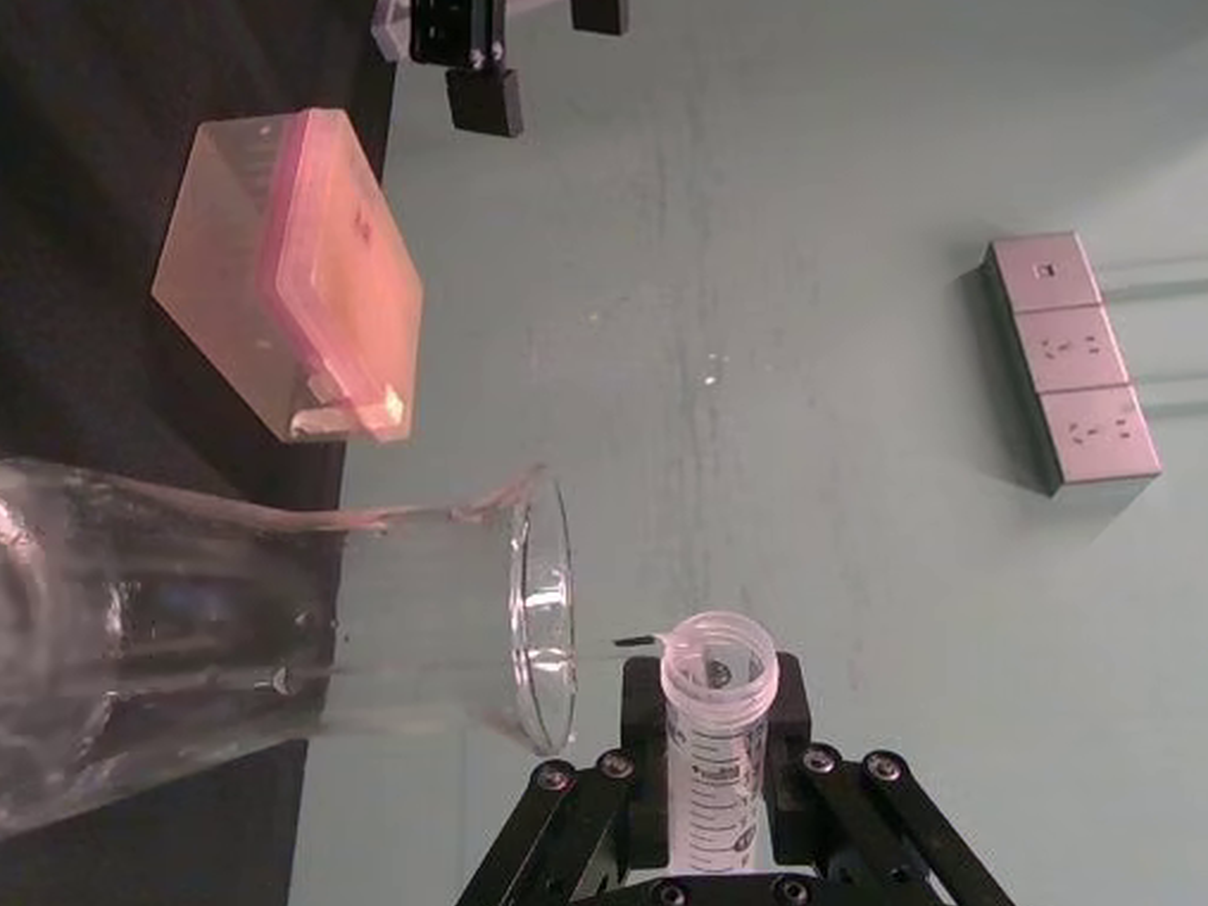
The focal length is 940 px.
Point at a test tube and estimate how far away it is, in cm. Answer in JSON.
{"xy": [716, 652], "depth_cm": 14.7}
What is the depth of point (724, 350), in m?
0.884
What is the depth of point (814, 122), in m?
1.019
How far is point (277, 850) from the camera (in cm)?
37.3
